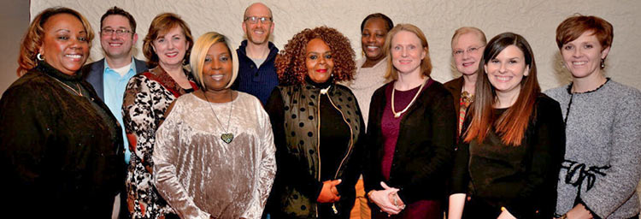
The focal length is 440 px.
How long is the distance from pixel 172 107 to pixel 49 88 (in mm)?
563

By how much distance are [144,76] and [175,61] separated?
24 centimetres

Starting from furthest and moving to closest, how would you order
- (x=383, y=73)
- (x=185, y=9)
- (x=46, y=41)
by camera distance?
1. (x=185, y=9)
2. (x=383, y=73)
3. (x=46, y=41)

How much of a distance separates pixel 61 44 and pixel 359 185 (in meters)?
1.93

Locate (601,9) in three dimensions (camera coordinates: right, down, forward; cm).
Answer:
(309, -110, 483)

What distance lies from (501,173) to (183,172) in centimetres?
164

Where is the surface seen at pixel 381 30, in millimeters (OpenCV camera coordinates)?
(494, -639, 3547)

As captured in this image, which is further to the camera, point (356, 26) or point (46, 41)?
point (356, 26)

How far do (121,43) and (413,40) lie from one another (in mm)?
2086

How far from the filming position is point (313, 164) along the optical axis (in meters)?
2.67

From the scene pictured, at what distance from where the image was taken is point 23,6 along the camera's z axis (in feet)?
14.4

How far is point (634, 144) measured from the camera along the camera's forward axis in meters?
2.28

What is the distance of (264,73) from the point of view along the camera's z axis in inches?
130

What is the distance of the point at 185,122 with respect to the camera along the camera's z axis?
230cm

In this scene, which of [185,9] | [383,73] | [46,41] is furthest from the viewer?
[185,9]

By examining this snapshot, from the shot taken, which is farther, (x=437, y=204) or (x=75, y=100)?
(x=437, y=204)

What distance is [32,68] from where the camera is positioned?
2.08 m

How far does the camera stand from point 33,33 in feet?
6.81

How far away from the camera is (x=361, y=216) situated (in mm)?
2998

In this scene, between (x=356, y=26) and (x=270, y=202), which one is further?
(x=356, y=26)

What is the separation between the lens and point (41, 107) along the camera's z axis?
76.0 inches

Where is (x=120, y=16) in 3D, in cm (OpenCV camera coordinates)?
(-148, -68, 323)

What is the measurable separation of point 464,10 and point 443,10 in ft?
0.76
